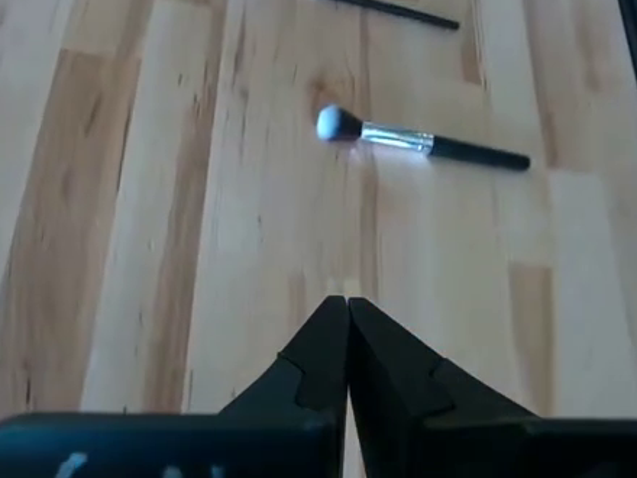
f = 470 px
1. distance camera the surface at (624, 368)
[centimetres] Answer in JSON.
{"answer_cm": 28.8}
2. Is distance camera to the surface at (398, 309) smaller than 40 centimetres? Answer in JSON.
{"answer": true}
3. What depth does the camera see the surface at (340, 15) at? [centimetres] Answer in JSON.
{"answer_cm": 31.8}
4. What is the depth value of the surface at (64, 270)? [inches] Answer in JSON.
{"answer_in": 8.9}
